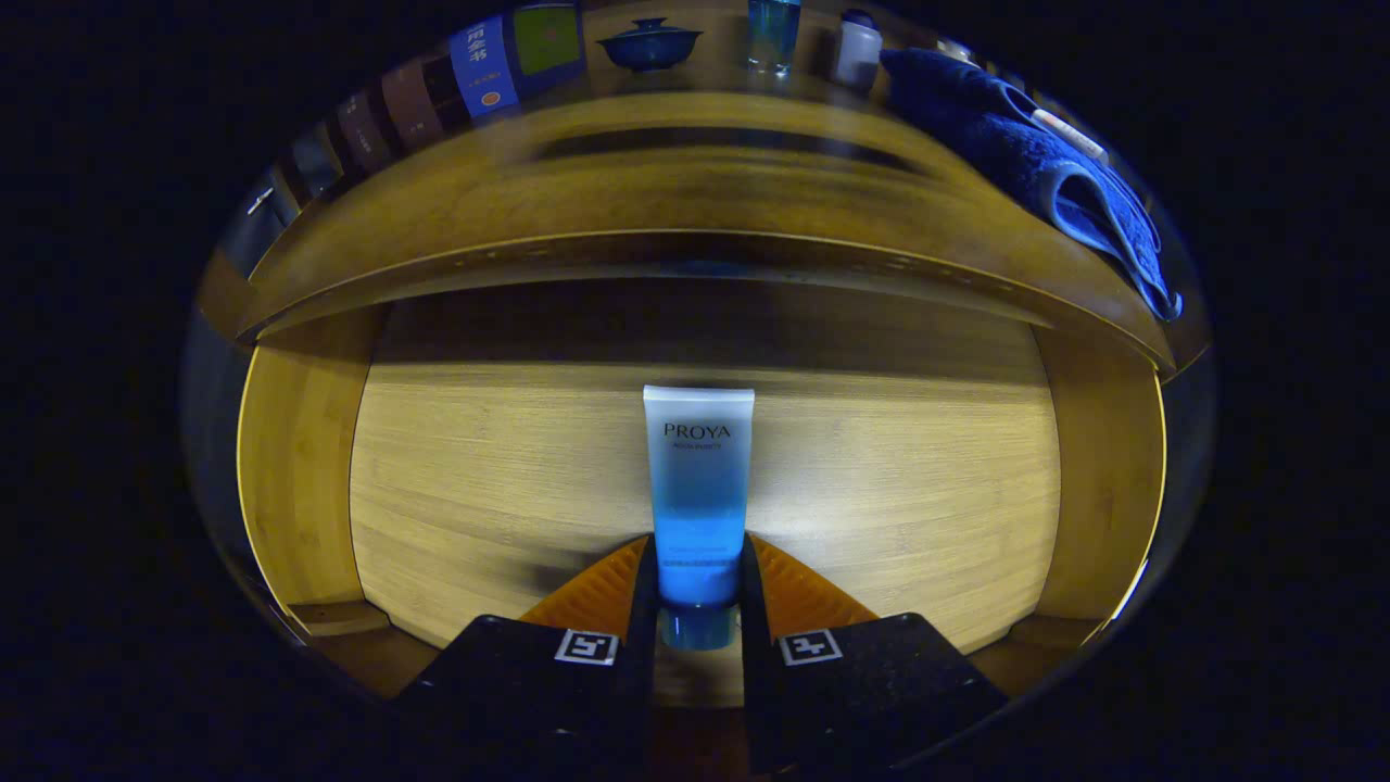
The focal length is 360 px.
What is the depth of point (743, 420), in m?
0.111
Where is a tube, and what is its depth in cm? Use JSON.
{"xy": [697, 416], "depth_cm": 11.0}
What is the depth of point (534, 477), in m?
0.160
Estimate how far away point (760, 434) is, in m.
0.167
